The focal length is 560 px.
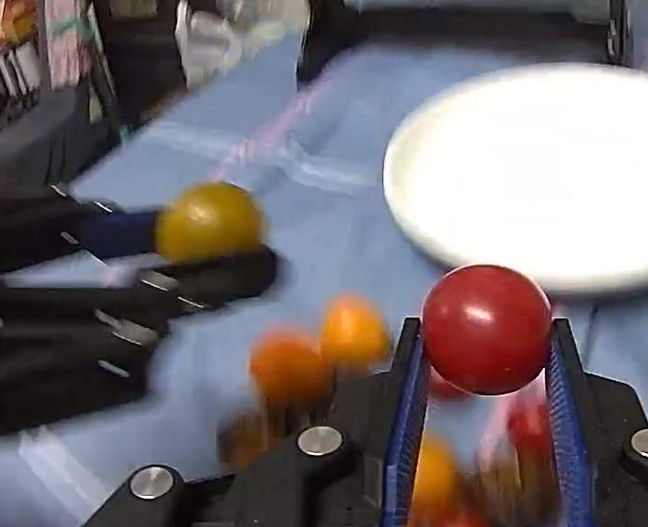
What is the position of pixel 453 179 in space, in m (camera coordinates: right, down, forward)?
(0.093, -0.061, 0.396)

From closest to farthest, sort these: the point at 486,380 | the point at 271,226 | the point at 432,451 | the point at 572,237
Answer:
the point at 486,380, the point at 432,451, the point at 572,237, the point at 271,226

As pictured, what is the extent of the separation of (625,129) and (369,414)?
0.389 m

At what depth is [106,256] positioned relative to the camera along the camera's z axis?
19.7cm

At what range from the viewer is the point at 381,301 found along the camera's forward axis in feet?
1.105

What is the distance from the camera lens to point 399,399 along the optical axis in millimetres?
95

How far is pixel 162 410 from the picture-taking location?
1.053ft

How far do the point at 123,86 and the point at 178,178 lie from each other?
168.3 centimetres

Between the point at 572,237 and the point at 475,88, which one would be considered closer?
the point at 572,237

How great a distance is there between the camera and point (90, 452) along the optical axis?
0.311 metres

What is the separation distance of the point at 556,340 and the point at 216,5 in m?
1.807

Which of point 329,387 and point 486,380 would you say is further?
point 329,387

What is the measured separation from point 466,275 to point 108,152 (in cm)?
212.7

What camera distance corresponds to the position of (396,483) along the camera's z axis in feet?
0.252

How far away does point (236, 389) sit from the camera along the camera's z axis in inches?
12.50

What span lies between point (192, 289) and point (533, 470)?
153 mm

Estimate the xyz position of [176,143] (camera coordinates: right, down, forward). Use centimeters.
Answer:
(-15.8, -11.8, 56.7)

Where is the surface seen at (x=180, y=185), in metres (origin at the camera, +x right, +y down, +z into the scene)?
(-0.134, -0.066, 0.503)

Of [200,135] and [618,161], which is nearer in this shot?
[618,161]

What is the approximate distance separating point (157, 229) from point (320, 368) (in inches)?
4.83

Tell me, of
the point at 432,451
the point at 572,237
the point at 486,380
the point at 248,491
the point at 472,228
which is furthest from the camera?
the point at 472,228

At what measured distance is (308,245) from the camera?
1.291 feet

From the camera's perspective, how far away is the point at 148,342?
0.425ft
